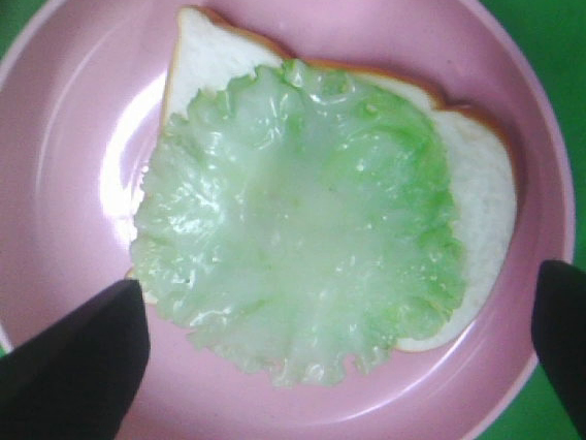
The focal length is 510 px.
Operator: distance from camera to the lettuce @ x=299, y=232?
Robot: 7.0 inches
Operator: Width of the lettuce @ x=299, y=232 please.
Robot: 4.4 inches
